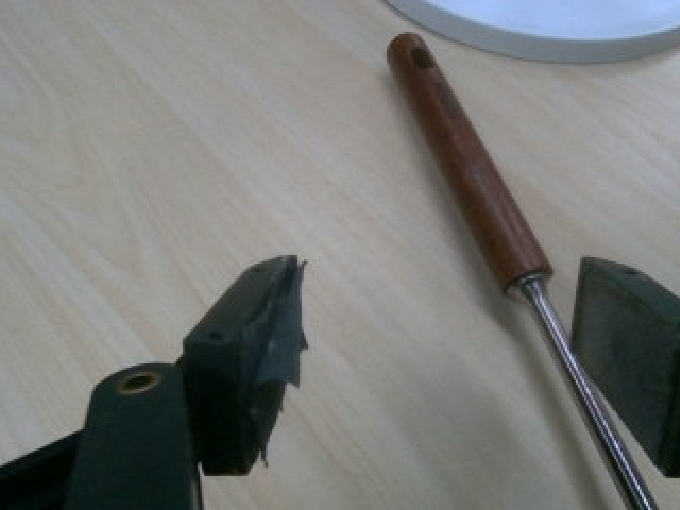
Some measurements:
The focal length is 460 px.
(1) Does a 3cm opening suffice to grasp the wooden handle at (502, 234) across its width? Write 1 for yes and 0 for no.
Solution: 1
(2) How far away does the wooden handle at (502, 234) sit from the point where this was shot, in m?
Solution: 0.140m
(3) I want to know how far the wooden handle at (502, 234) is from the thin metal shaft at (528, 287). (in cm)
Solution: 1.8cm
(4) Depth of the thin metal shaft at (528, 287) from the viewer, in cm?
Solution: 13.4cm
